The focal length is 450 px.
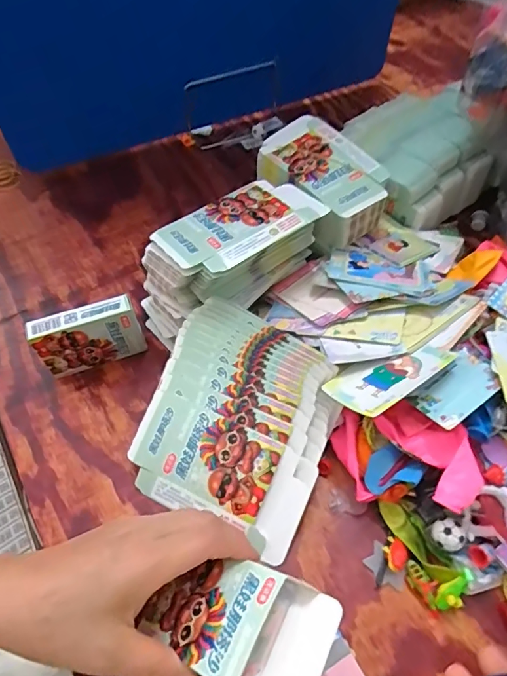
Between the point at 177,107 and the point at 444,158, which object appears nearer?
the point at 444,158

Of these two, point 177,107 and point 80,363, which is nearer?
point 80,363

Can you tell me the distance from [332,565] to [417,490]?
8.7cm

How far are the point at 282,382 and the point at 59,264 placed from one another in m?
0.329

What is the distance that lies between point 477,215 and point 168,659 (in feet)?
1.758

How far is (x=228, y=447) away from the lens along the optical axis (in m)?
0.360

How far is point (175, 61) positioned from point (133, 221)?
21.1cm

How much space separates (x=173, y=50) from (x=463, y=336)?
0.477m

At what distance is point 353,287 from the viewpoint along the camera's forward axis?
0.409 metres

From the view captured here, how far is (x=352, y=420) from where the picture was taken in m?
0.374

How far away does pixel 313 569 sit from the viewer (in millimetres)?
333

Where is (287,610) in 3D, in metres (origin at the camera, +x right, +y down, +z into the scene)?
(0.021, 0.165, 0.275)

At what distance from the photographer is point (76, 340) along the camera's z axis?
1.337ft

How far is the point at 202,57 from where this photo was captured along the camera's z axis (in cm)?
59.2

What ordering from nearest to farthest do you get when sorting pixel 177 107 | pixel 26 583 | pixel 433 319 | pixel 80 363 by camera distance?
pixel 26 583, pixel 433 319, pixel 80 363, pixel 177 107

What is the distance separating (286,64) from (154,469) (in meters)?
0.615

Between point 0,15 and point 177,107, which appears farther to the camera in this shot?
point 177,107

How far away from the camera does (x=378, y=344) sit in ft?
1.212

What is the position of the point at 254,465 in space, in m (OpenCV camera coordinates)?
(0.001, 0.099, 0.351)

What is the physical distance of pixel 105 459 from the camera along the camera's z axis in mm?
393

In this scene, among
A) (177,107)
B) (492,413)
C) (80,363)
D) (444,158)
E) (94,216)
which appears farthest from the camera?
(177,107)

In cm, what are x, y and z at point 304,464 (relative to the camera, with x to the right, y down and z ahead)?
(3.9, 9.7, 34.8)

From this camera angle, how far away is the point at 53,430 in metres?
0.408
